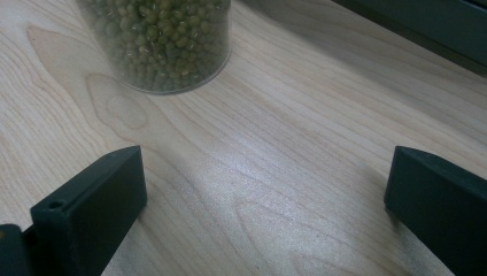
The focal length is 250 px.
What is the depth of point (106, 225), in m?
0.062
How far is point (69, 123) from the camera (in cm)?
10.6
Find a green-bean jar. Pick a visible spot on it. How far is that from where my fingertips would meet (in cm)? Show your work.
Where the fingertips would meet: at (263, 152), depth ≈ 11.2 cm
Green-bean jar: at (163, 37), depth ≈ 8.9 cm
Ahead = object depth - fingertip depth = 8.9 - 11.2 = -2.3 cm
Right of the fingertips ≈ -3.7 cm
Down from the fingertips ≈ -4.2 cm
Distance = √(ahead² + right² + down²) = √((-2.3)² + (-3.7)² + (-4.2)²) = 6.1 cm
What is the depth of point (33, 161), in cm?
9.8
